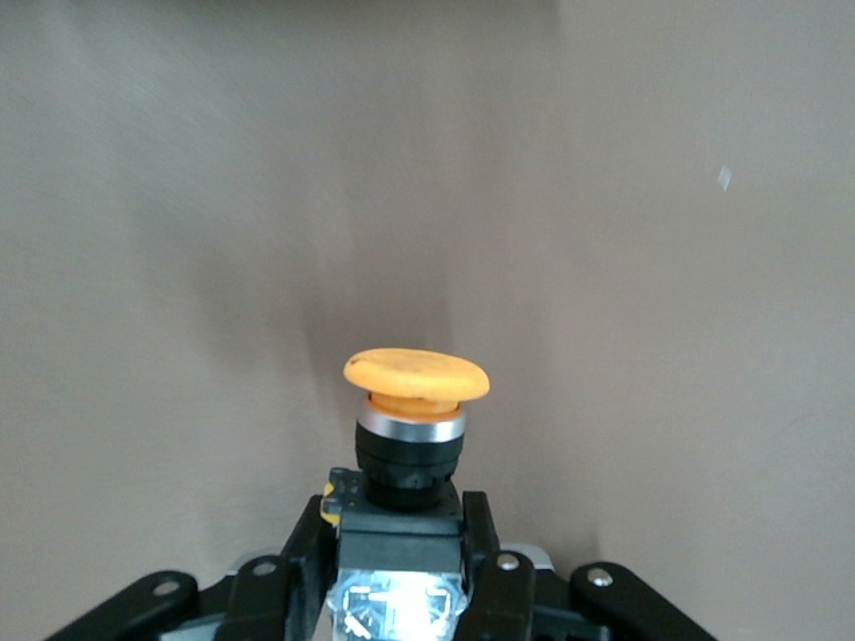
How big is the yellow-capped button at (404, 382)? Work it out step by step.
True size ≈ 3.6 cm
Edge pixels: (347, 380), (489, 385)
Size in the image = sqrt((489 - 347)^2 + (385 - 380)^2) = 142 px
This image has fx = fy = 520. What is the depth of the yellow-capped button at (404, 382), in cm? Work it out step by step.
Distance from the camera = focal length * true size / size in the image = 520 * 3.6 / 142 = 13.2 cm
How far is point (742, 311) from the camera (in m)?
0.24
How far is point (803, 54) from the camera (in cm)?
23.0
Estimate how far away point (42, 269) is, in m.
0.17
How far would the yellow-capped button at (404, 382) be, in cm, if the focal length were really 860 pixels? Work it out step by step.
Distance from the camera = focal length * true size / size in the image = 860 * 3.6 / 142 = 21.8 cm
